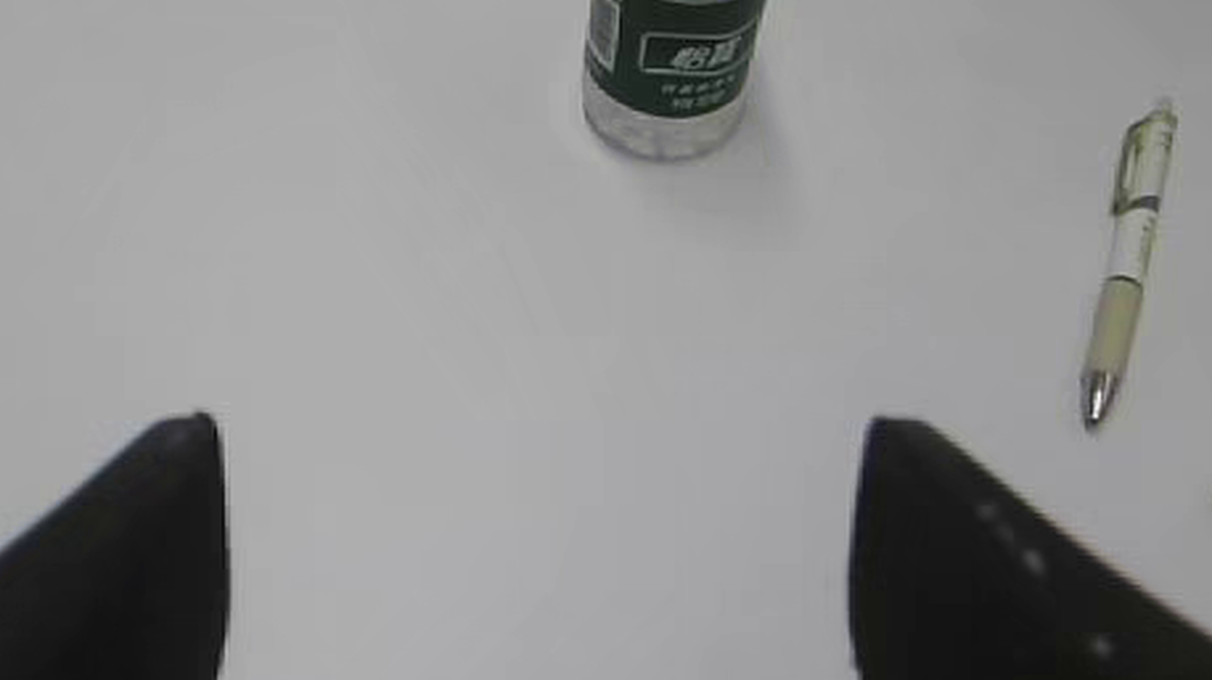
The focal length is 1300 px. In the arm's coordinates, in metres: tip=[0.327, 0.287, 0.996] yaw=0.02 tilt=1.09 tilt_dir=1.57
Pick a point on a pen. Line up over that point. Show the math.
Pen: at (1136, 194)
Where the gripper would land: below the image
Error right in the image ≈ 0.211 m
Error up in the image ≈ 0.226 m
Image right, in the arm's axes = (cos(yaw), sin(yaw)) = (cos(0.02), sin(0.02)) = (1.000, 0.020)
Image up, in the arm's axes = (-sin(yaw), cos(yaw)) = (-0.020, 1.000)
Move = error right × image right + error up × image up = 0.211 × (1.000, 0.020) + 0.226 × (-0.020, 1.000) = (0.206, 0.230) m
Target = tip + move = (0.327, 0.287) + (0.206, 0.230) = (0.533, 0.517) m
Distance to move = √(0.206² + 0.230²) = 0.309 m
Lined up to begin with (within 0.02 m)? 0.309 ≥ 0.02, so no
